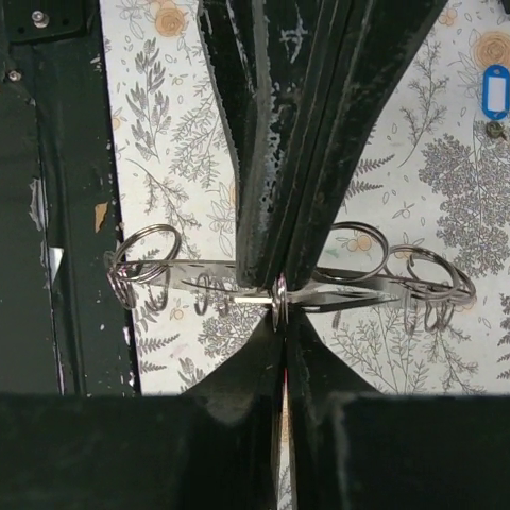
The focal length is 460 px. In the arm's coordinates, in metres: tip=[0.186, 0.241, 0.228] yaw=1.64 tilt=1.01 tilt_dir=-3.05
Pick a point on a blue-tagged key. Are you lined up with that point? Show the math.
Blue-tagged key: pixel (497, 80)
Where the gripper would land, going straight down: (301, 320)
Gap right in the picture ≈ 0.166 m
Gap up in the picture ≈ 0.198 m
Picture right, in the arm's axes = (cos(yaw), sin(yaw)) = (cos(1.64), sin(1.64)) = (-0.069, 0.998)
Picture up, in the arm's axes = (-sin(yaw), cos(yaw)) = (-0.998, -0.069)
Move = gap right × picture right + gap up × picture up = 0.166 × (-0.069, 0.998) + 0.198 × (-0.998, -0.069) = (-0.209, 0.152) m
Goal = tip + move = (0.186, 0.241) + (-0.209, 0.152) = (-0.023, 0.393) m
Length of the move = √((-0.209)² + 0.152²) = 0.258 m
Lined up (within 0.02 m)? 0.258 ≥ 0.02, so no
